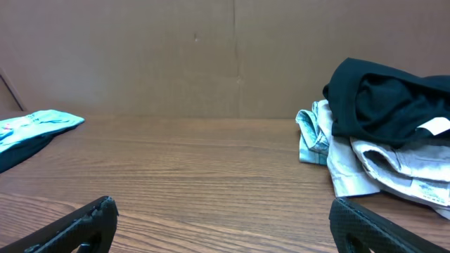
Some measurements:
**Starting at the middle of the photo, does the path to the black garment located at (x=383, y=100) head away from or towards the left border?**
Away from

**Would you need to subtract from the black garment located at (x=383, y=100)'s x-coordinate to reach the centre's x?**
Yes

